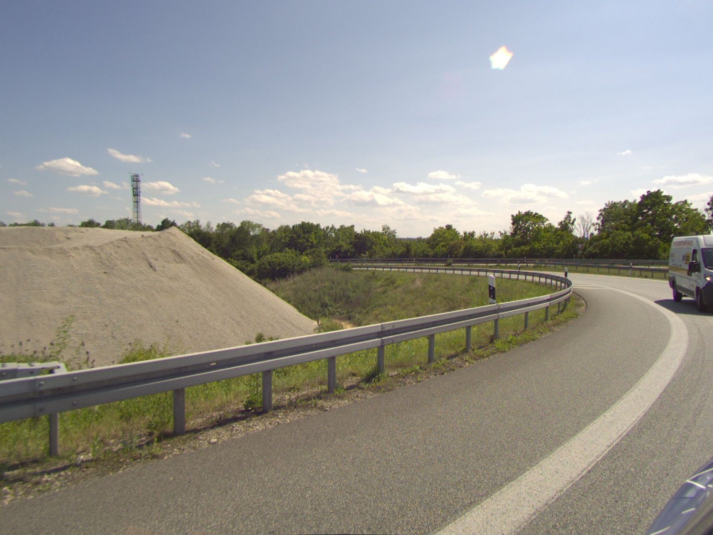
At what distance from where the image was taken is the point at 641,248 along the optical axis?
5765cm

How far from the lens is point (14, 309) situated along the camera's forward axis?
79.5 ft

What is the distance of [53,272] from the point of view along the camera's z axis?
27.3 meters

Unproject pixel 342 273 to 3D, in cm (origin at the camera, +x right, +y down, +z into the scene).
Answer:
(-191, 85, 5987)

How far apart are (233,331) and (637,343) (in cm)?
2625

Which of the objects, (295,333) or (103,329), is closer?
(103,329)

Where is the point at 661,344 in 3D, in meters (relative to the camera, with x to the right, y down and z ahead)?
(5.76, 1.40, 8.55)

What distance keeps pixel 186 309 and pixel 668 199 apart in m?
64.5

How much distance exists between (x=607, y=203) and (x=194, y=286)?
64.4 metres

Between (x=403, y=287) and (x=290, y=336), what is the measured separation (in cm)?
2117

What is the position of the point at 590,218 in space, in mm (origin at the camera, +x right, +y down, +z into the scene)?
(37305, -7537, 71689)

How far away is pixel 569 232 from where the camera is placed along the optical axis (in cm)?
7392

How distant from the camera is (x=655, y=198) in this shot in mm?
62268

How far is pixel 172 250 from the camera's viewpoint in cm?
3540

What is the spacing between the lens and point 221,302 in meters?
33.0

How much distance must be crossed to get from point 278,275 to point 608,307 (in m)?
61.6

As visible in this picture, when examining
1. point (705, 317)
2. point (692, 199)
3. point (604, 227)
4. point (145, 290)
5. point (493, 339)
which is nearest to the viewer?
point (493, 339)

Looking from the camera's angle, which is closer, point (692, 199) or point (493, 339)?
point (493, 339)

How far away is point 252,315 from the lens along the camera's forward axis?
33.9 metres

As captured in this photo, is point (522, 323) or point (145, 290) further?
point (145, 290)

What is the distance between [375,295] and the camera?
54.3 meters

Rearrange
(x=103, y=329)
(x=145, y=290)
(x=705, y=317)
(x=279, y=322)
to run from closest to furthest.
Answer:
(x=705, y=317)
(x=103, y=329)
(x=145, y=290)
(x=279, y=322)

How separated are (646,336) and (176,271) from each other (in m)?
30.6
